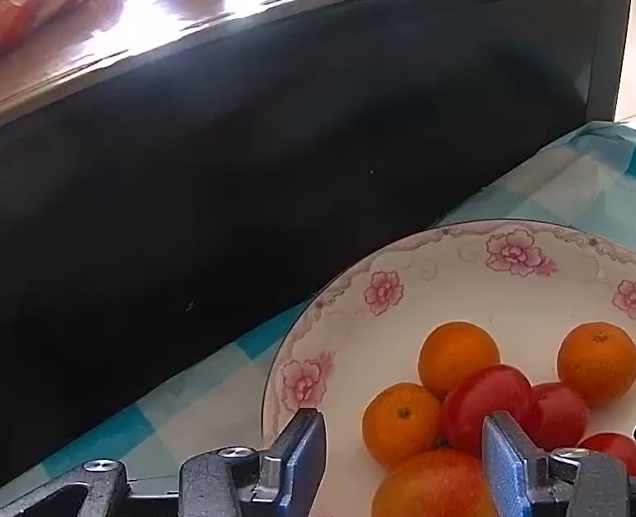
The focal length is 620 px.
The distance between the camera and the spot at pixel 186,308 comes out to 0.27 meters.
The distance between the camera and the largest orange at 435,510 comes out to 0.18 meters.
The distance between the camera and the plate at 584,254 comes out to 0.26 meters.
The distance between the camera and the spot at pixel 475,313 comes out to 0.27 meters.
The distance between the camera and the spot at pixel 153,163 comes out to 0.23 meters.
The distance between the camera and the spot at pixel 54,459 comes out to 0.26 meters.
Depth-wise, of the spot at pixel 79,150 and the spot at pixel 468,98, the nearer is the spot at pixel 79,150.
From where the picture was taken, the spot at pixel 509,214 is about 0.31 meters away.
